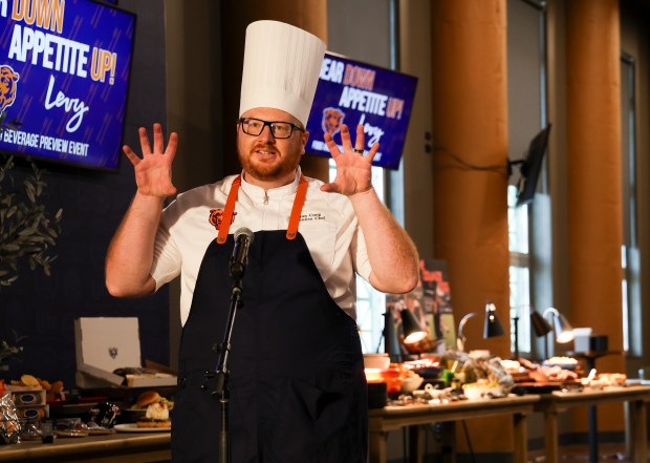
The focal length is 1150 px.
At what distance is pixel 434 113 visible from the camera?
8836 millimetres

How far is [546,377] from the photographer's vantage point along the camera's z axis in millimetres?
6699

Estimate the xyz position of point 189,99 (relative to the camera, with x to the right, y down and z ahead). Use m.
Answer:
(-0.74, -0.72, 6.29)

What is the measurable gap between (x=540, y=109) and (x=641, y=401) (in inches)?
148

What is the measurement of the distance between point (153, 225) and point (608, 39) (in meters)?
9.29

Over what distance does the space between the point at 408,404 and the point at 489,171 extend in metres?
3.82

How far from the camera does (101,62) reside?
15.1ft

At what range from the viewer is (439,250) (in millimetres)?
8703

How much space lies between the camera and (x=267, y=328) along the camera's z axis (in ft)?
7.81

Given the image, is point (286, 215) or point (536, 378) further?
point (536, 378)

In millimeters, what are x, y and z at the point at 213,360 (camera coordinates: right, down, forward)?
(-231, 266, 2379)

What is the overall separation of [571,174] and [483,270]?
2.76 metres

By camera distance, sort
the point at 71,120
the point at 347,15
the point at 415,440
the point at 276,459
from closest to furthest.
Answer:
the point at 276,459, the point at 71,120, the point at 415,440, the point at 347,15

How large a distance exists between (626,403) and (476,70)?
285 cm

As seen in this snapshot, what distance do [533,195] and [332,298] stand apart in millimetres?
6944

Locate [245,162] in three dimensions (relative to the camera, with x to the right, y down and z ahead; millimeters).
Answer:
(-171, -149, 2482)

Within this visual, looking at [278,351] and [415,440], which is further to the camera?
[415,440]

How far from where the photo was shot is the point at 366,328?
8.13m

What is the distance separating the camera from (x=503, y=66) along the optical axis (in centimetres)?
884

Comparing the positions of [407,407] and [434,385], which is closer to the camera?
[407,407]

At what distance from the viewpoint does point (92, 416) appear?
3.70 meters

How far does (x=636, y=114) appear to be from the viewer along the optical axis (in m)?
12.8

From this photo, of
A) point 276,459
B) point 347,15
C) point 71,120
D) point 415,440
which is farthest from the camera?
point 347,15
